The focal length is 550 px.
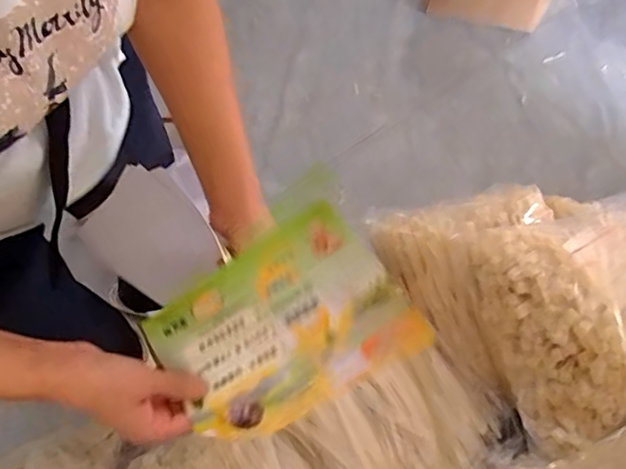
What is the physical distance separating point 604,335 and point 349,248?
58.4cm

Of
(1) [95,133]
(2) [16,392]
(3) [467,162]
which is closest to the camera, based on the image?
(2) [16,392]

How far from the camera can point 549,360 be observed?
0.82 meters

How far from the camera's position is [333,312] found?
427mm

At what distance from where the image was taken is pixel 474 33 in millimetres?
1642

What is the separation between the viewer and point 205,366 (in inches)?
18.02

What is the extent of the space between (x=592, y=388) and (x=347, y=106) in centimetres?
99.1

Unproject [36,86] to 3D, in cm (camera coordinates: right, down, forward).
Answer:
(-14.5, -7.8, 28.7)

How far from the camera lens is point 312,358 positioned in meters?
0.44

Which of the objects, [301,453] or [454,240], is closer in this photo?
[301,453]

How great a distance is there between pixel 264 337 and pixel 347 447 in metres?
0.43

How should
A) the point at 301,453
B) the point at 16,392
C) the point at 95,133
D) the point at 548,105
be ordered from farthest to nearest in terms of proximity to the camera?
the point at 548,105, the point at 301,453, the point at 95,133, the point at 16,392

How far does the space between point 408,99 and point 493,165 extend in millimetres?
311

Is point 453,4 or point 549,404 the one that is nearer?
point 549,404

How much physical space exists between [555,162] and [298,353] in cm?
119.3

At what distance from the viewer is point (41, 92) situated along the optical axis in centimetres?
29.4

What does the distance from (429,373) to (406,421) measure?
0.339 feet

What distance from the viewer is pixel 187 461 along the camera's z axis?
79.9 centimetres

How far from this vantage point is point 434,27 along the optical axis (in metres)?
1.64

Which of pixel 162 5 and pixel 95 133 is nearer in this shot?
pixel 162 5

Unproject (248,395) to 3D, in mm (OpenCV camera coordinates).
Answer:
(-53, 132, 448)

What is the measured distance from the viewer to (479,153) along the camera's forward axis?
1474 millimetres

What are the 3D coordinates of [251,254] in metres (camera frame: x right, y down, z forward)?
(-0.049, 0.016, 0.435)
